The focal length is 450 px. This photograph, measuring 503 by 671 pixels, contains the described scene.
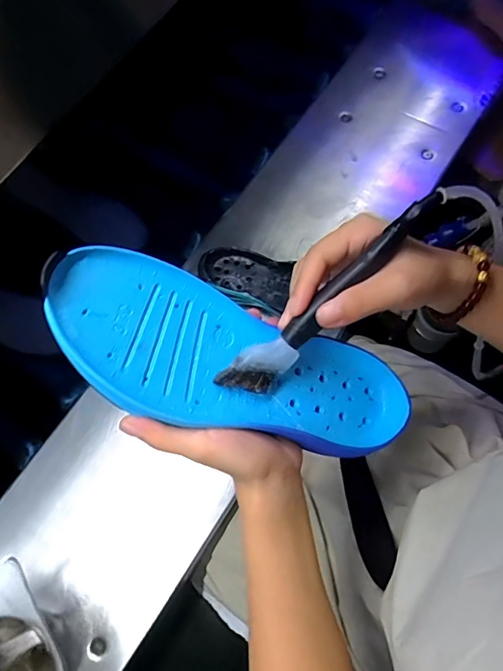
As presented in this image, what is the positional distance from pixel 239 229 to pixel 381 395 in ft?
1.31

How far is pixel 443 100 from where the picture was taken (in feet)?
2.48

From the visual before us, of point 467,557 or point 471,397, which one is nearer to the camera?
point 467,557

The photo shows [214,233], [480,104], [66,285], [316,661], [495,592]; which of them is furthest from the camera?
[480,104]

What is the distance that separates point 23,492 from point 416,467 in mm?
472

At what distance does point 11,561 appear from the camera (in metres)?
0.53

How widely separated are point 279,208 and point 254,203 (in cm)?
3.9

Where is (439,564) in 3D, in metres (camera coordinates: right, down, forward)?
(0.116, 0.141, 0.277)

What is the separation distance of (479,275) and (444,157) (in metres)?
0.49

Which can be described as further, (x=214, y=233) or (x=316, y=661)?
(x=214, y=233)

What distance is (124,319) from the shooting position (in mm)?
277

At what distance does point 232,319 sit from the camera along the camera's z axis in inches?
12.18

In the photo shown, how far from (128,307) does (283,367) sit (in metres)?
0.11

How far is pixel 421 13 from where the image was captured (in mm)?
794

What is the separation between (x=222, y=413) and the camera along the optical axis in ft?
0.95

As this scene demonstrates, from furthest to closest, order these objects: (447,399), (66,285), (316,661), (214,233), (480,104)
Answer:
(480,104), (214,233), (447,399), (316,661), (66,285)

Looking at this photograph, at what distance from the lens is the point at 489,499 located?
11.20 inches

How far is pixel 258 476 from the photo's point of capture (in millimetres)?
284

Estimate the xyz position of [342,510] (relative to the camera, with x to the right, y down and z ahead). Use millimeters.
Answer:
(94, 180, 464)

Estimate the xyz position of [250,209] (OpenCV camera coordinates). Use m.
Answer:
(-0.001, -0.189, 0.676)

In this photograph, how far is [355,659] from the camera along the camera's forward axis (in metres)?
0.42

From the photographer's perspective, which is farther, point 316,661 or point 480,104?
point 480,104

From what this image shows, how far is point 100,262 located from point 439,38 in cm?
85.4
